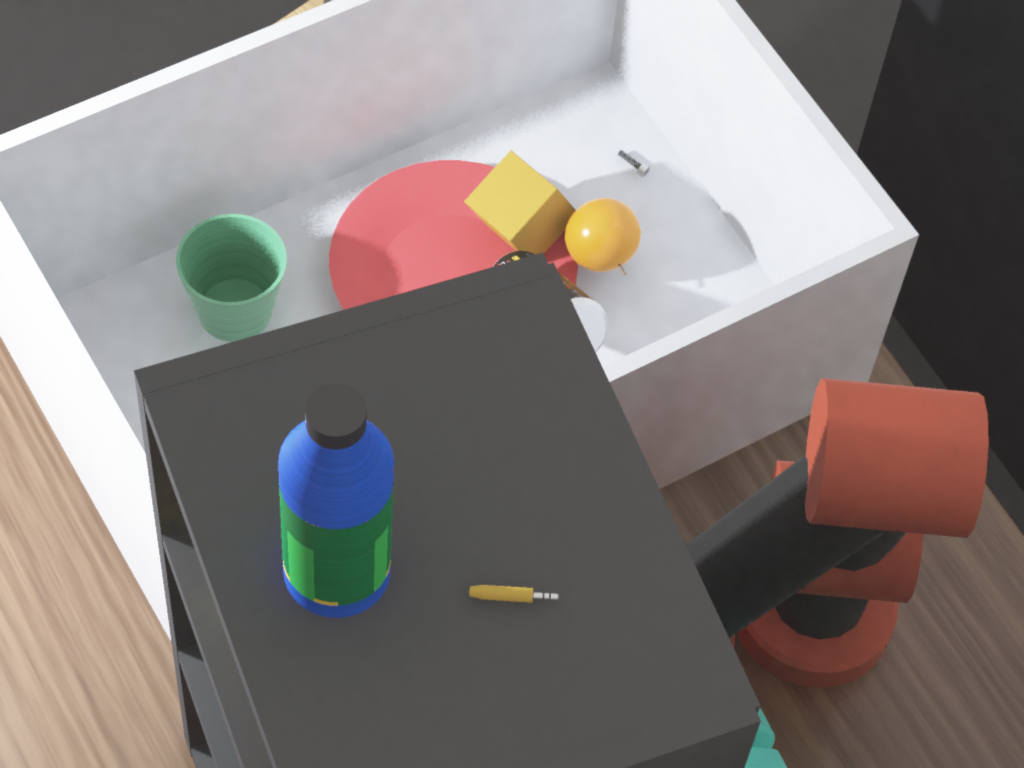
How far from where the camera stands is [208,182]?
2040 mm

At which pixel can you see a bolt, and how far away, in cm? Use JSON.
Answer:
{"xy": [634, 163], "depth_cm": 215.2}

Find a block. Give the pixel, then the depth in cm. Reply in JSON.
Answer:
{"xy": [521, 205], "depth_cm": 204.3}

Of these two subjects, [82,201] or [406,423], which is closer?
[406,423]

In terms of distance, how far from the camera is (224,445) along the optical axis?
139.9cm

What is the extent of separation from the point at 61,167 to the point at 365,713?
0.739 meters

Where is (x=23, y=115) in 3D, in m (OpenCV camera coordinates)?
(-0.567, -0.312, 2.909)

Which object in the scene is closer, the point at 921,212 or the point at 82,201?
the point at 82,201

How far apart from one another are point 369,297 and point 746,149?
33.1 cm

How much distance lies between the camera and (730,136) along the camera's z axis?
2.061 meters

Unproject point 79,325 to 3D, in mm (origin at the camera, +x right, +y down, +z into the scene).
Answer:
(-353, -48, 2045)

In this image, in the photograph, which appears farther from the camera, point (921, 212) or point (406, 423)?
point (921, 212)

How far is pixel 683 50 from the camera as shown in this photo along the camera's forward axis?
6.798 feet

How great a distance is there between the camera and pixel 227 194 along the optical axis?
206.8cm

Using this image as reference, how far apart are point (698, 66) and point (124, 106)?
0.477 meters

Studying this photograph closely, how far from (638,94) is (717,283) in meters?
0.201

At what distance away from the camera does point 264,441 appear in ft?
4.599

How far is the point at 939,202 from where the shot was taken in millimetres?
2631

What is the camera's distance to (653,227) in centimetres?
212.7
